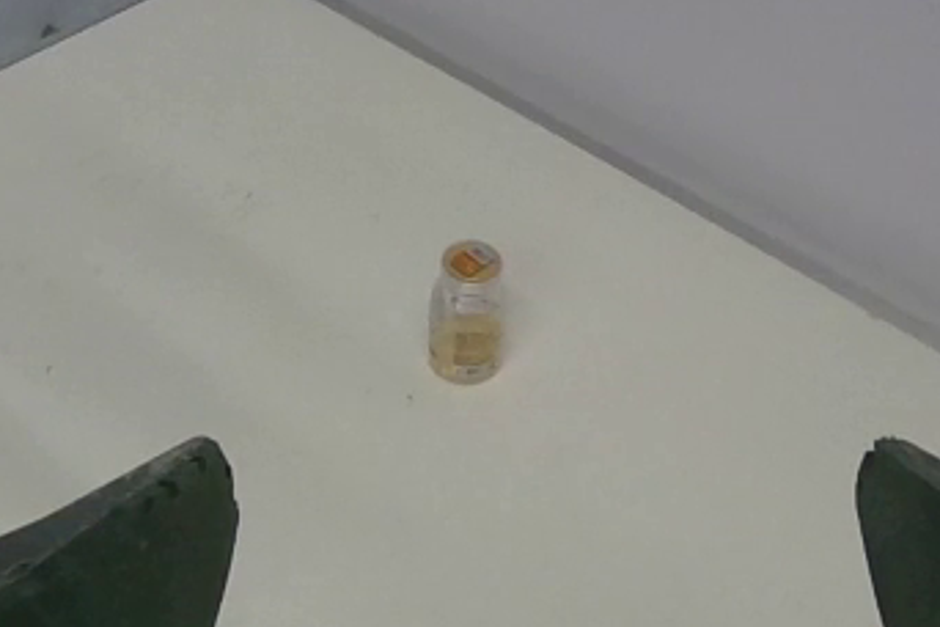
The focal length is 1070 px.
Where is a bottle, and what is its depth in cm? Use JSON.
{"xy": [465, 292], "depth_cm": 67.0}
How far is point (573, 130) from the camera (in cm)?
93.5
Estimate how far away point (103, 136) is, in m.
0.847
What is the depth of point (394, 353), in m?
0.735
